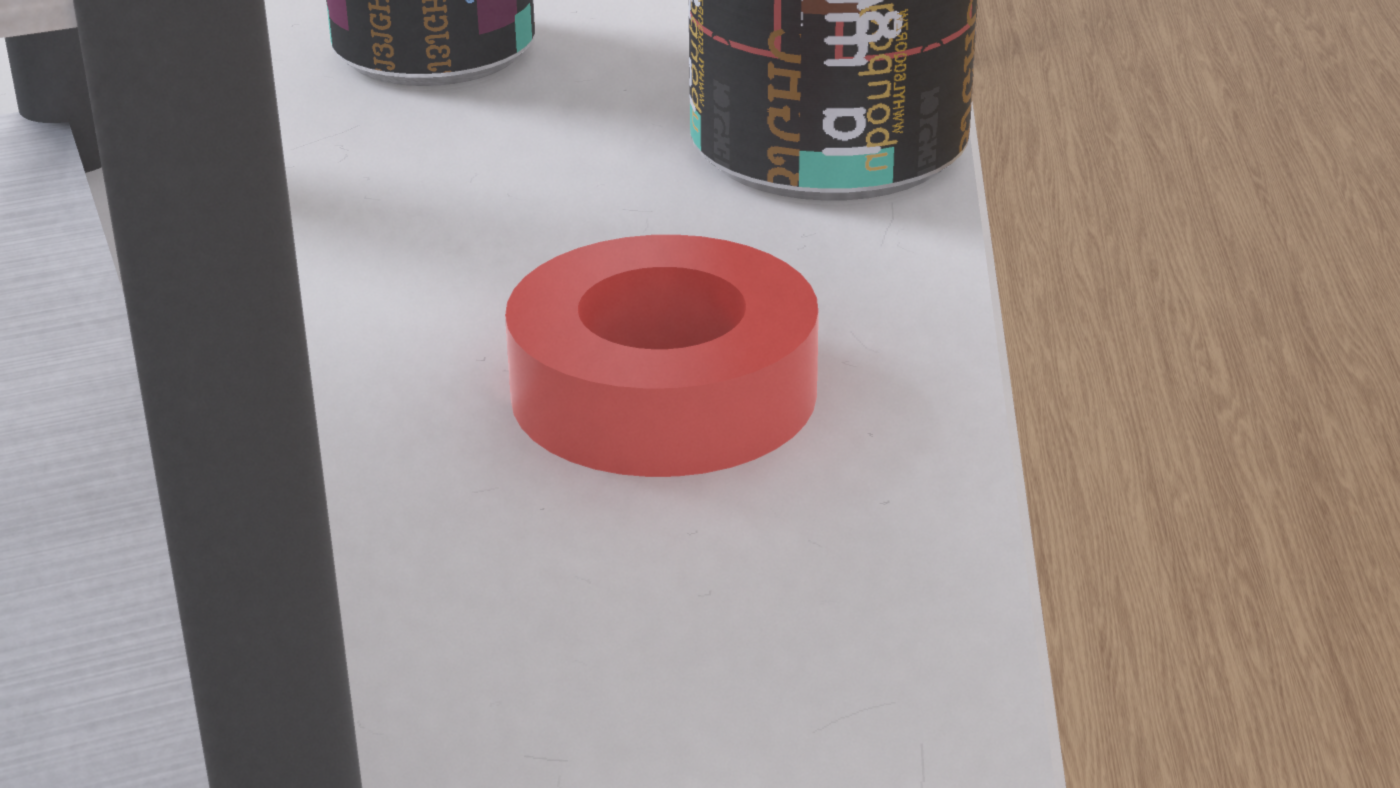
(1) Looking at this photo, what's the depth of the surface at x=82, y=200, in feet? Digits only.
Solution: 1.5
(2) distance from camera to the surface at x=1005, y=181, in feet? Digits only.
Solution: 7.2
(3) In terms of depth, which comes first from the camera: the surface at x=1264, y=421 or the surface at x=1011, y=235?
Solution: surface at x=1264, y=421
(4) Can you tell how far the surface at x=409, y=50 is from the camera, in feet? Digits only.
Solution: 1.8
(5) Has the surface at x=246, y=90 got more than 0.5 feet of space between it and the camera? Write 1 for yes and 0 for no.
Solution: 1
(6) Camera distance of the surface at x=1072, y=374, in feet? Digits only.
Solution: 6.2
